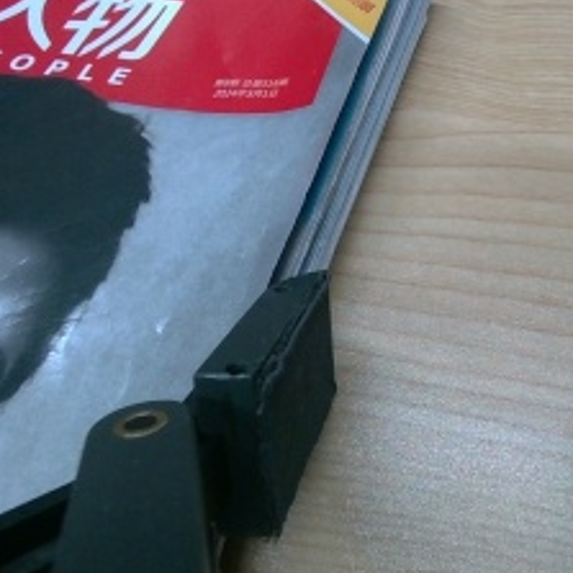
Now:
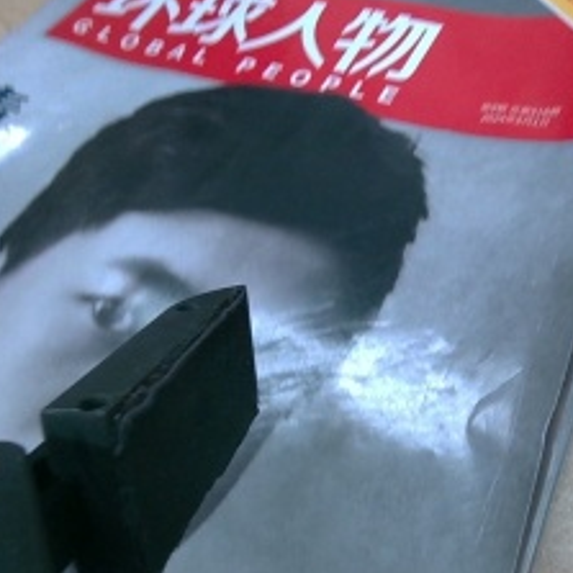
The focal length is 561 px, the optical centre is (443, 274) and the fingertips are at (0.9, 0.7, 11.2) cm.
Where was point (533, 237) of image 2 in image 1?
[248, 209]
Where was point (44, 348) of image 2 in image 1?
out of view
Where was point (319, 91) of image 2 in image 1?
[43, 75]
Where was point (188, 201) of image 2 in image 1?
out of view
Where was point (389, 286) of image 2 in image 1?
[102, 275]
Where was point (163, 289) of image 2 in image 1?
out of view
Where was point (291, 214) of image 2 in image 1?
out of view
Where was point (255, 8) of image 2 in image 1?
out of view
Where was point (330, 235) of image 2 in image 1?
[41, 228]
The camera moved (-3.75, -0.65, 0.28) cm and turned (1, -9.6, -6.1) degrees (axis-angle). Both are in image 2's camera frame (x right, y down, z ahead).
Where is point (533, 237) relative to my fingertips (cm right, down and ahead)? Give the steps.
Same point in image 1: (248, 209)
Lens distortion: small
Corrected for the turn = (248, 209) rotated by (-1, 9.6, 6.1) degrees = (356, 207)
Parallax in x = 356 - 533 = -177 px
Pixels from centre = 356 - 443 = -87 px
Depth = (focal length * move right - pixels from centre * move ahead) / parallax = (561 * (-3.75) - (-87) * 0.28) / (-177) = (-2103.75 - (-24.36)) / (-177) = -2079.39 / (-177) = 11.7 cm
Right of the camera = (x - centre x) * depth / focal length = (533 - 443) * 11.7 / 561 = 1.9 cm
Down from the camera = (y - centre y) * depth / focal length = (237 - 274) * 11.7 / 561 = -0.8 cm
Offset = (right, down, depth) - fingertips = (1.9, -0.8, 11.7) - (0.9, 0.7, 11.2) = (1.0, -1.5, 0.5) cm
Between the fingers? maybe
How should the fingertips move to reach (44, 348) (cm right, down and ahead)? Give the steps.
Same point in image 1: out of view, so can't triangulate
Depth by eye: about 12.1 cm
Right of the camera = (x - centre x) * depth / focal length = (44 - 443) * 12.1 / 561 = -8.6 cm
Down from the camera = (y - centre y) * depth / focal length = (348 - 274) * 12.1 / 561 = 1.6 cm
Offset = (right, down, depth) - fingertips = (-8.6, 1.6, 12.1) - (0.9, 0.7, 11.2) = (-9.5, 0.9, 0.9) cm
Between the fingers? no
